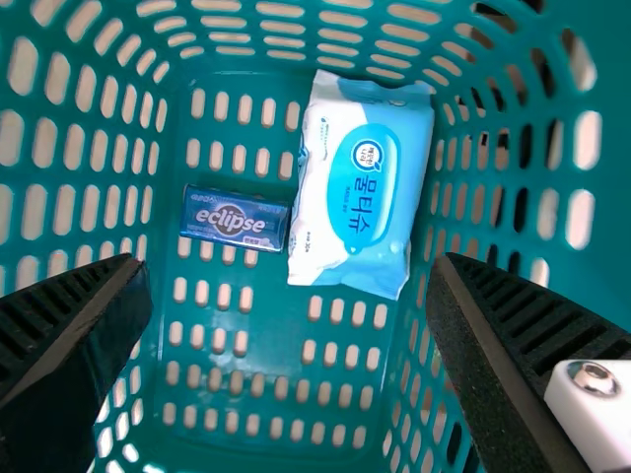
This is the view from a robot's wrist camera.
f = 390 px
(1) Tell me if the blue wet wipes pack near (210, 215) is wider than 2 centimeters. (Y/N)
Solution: Y
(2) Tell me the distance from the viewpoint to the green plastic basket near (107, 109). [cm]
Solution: I'd say 21.4 centimeters.
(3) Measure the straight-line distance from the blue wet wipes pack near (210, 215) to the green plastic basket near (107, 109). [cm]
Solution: Estimated: 9.6 centimeters.
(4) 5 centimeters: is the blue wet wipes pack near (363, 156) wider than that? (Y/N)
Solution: Y
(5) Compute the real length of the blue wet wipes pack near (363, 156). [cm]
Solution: It's 14.4 centimeters long.
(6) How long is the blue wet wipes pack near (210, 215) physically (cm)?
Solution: Approximately 7.7 centimeters.
